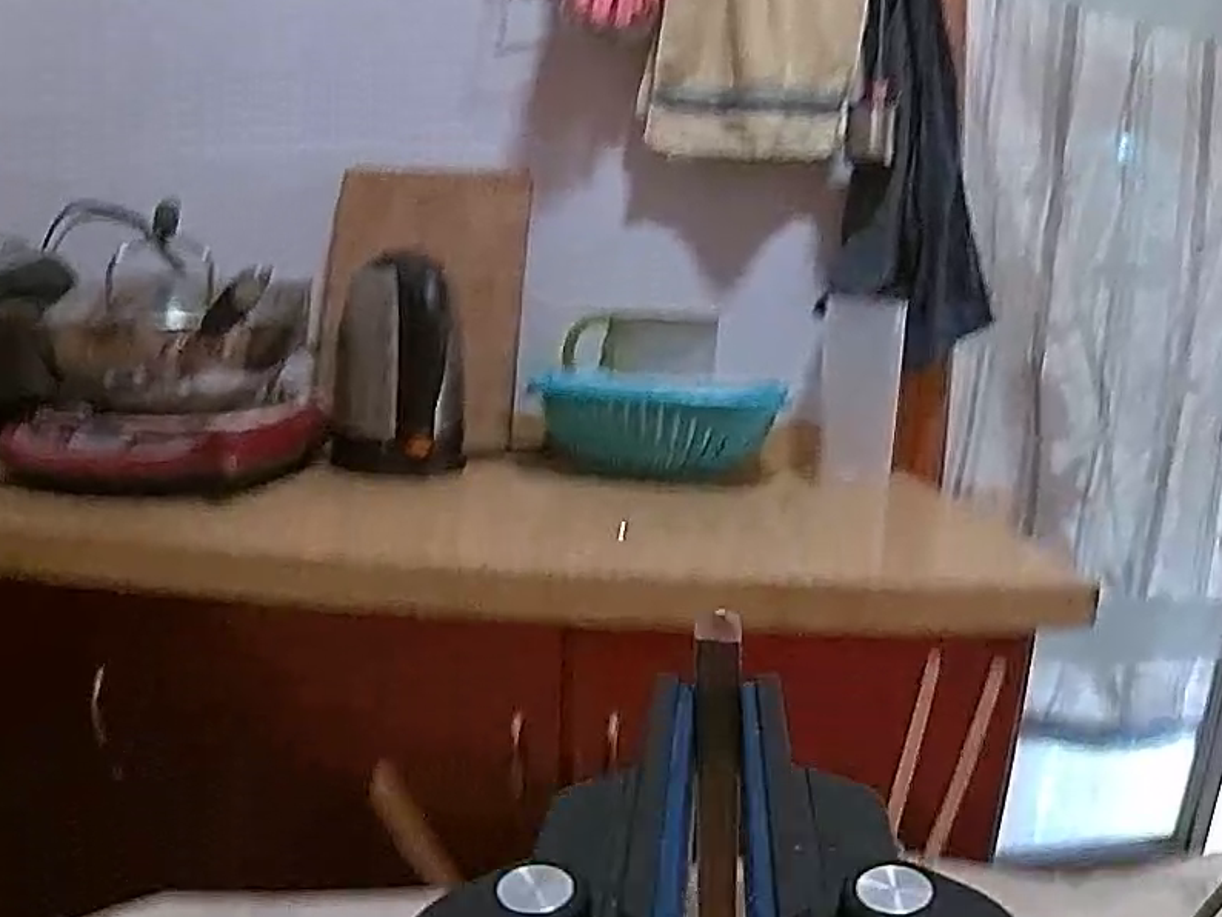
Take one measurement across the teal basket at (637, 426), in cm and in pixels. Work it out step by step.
True size ≈ 23.5 cm
Edge pixels: (544, 419), (769, 433)
Size in the image = √((769 − 544)² + (433 − 419)²) = 225 px
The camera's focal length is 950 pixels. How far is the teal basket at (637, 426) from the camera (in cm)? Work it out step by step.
Distance from the camera = focal length × true size ÷ size in the image = 950 × 23.5 ÷ 225 = 99.2 cm
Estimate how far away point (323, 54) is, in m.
1.093
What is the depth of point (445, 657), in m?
0.669
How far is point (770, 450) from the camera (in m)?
1.214
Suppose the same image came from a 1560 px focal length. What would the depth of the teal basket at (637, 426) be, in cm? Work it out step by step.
Distance from the camera = focal length × true size ÷ size in the image = 1560 × 23.5 ÷ 225 = 162.9 cm
